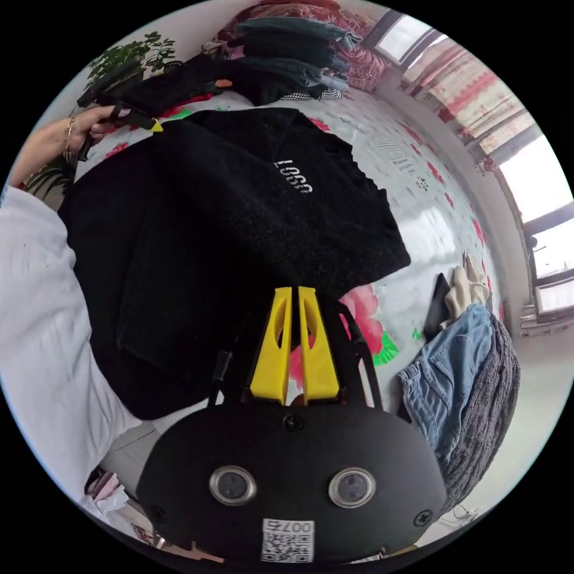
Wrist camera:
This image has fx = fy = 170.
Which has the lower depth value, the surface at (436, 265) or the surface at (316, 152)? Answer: The surface at (316, 152)
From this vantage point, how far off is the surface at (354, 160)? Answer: 41.0 centimeters
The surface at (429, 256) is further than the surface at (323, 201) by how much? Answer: 10.1 centimeters
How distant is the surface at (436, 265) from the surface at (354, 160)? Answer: 44.0 centimeters
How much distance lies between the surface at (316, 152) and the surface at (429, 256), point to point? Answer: 47.1 centimeters
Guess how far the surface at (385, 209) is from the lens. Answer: 37.1 centimeters
